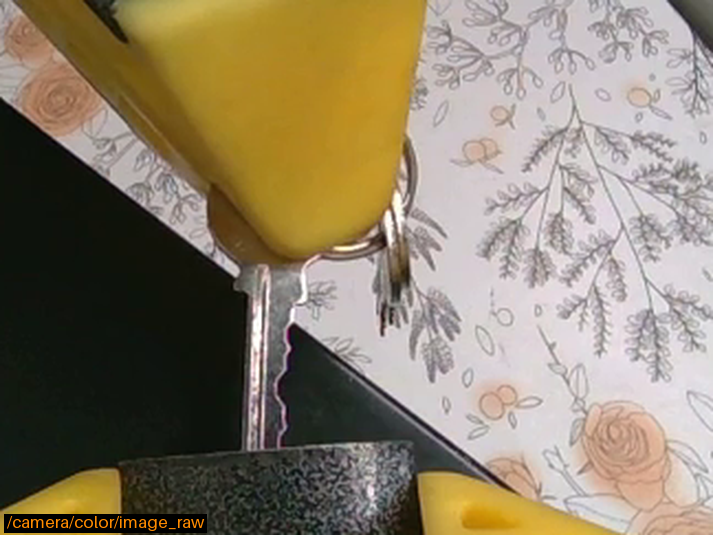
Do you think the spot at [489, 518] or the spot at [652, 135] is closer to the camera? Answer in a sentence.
In the comparison between the spot at [489, 518] and the spot at [652, 135], the closer to the camera is the spot at [489, 518].
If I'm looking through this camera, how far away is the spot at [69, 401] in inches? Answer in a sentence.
The camera is separated from the spot at [69, 401] by 4.2 in.
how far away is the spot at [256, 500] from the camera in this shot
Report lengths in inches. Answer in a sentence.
From where the picture was taken, the spot at [256, 500] is about 3.4 in away.
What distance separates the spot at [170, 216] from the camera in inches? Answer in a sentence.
The distance from the camera to the spot at [170, 216] is 12.9 in.
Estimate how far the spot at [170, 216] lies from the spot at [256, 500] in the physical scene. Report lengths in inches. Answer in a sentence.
The actual distance between the spot at [256, 500] and the spot at [170, 216] is close to 10.0 in.
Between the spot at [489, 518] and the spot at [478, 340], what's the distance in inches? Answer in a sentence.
The direct distance between the spot at [489, 518] and the spot at [478, 340] works out to 8.8 in.
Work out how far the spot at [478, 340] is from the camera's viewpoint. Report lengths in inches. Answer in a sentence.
Seen from the camera, the spot at [478, 340] lies at a depth of 12.0 in.
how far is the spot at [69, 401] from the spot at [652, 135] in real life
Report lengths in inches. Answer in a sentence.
The estimated distance from the spot at [69, 401] to the spot at [652, 135] is 11.2 in.
